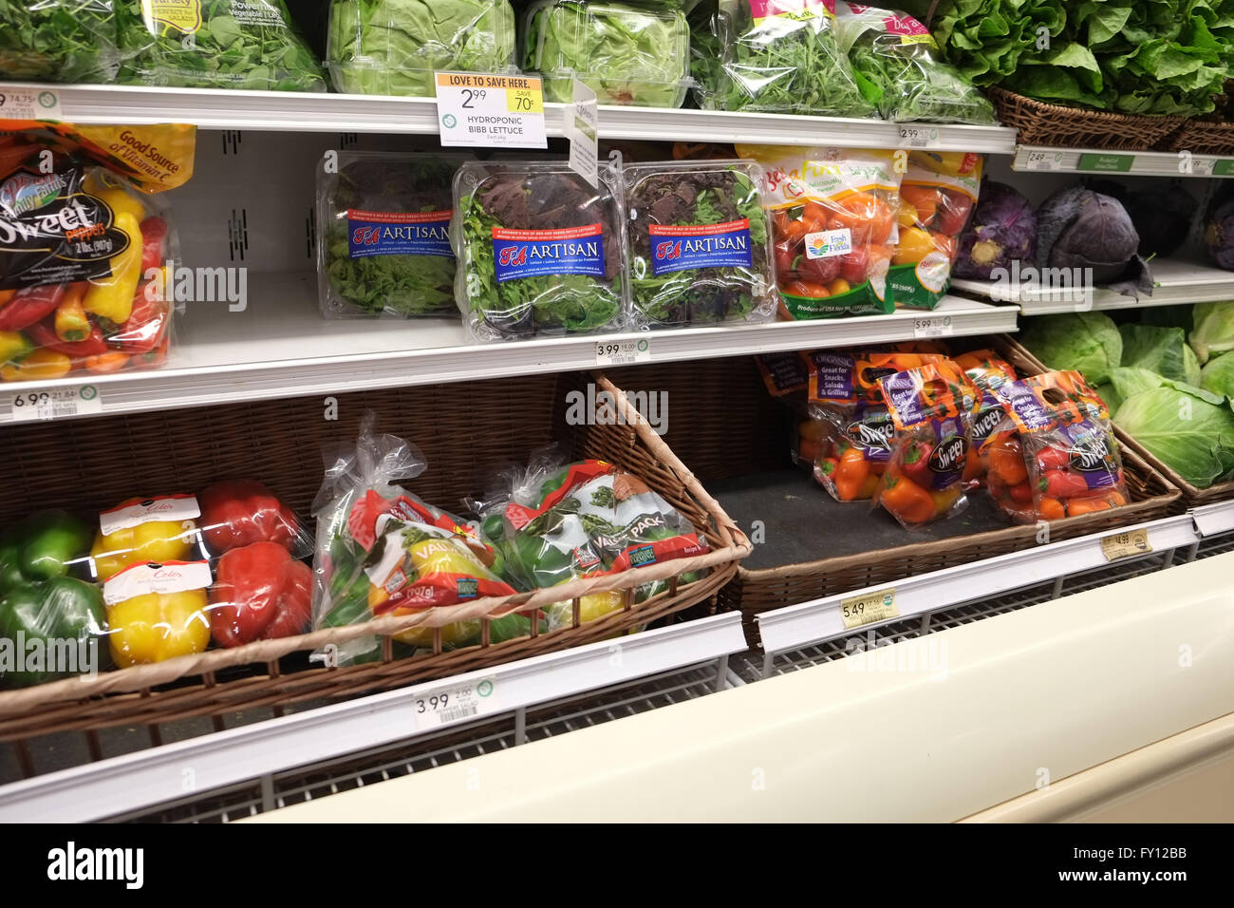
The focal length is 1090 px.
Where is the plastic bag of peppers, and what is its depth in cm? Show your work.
Location: (1054, 451)
Opposite edges: (1040, 374), (1064, 517)
Size in the image = √((1064 − 1040)² + (517 − 374)²) = 145 px
Real size ≈ 22.6 cm
Distance = focal length × real size ÷ size in the image = 1090 × 22.6 ÷ 145 = 169.9 cm
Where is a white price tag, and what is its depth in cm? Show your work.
Location: (490, 110)
Opposite edges: (437, 103), (543, 118)
Size in the image = √((543 − 437)² + (118 − 103)²) = 107 px
Real size ≈ 12.8 cm
Distance = focal length × real size ÷ size in the image = 1090 × 12.8 ÷ 107 = 130.4 cm
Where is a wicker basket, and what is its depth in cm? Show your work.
Location: (1078, 125)
Opposite edges: (995, 107), (1177, 127)
Size in the image = √((1177 − 995)² + (127 − 107)²) = 183 px
Real size ≈ 28.9 cm
Distance = focal length × real size ÷ size in the image = 1090 × 28.9 ÷ 183 = 172.1 cm
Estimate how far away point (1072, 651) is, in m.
1.170
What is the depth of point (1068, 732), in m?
1.109
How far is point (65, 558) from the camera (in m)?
1.270
